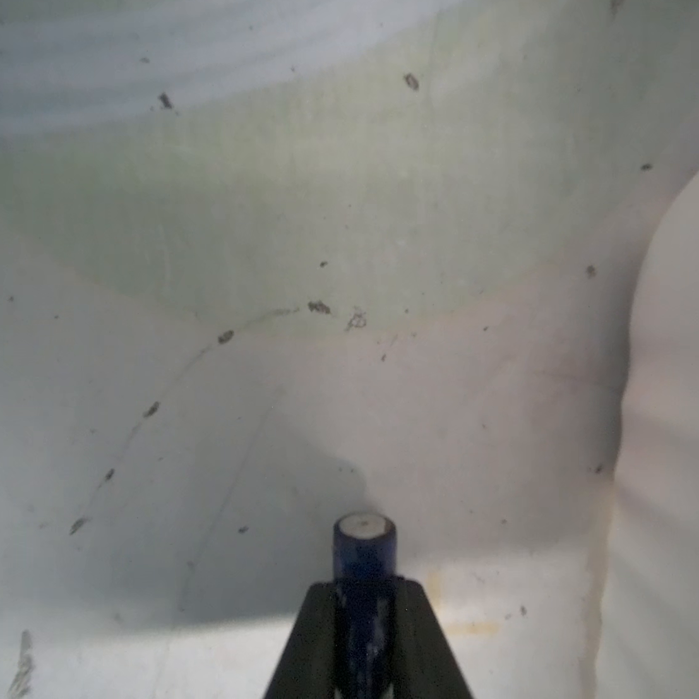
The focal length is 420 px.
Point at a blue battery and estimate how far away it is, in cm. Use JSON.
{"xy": [364, 548], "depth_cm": 8.5}
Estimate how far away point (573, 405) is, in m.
0.099
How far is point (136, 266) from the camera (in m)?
0.088
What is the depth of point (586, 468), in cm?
10.2
